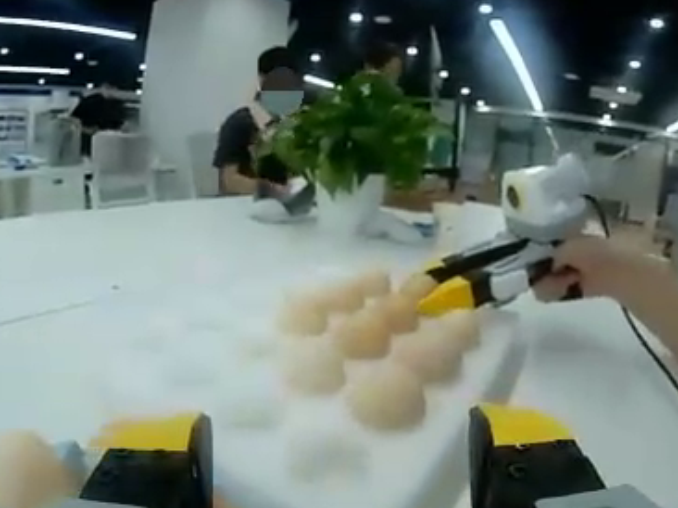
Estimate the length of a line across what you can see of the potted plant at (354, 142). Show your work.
Actual size ~ 22.9 cm
Opposite edges: (319, 99), (391, 186)
Apparent size = sqrt((391 - 319)**2 + (186 - 99)**2) = 113 px
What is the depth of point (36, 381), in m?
0.21
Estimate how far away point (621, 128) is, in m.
4.39
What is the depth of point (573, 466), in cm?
6.9
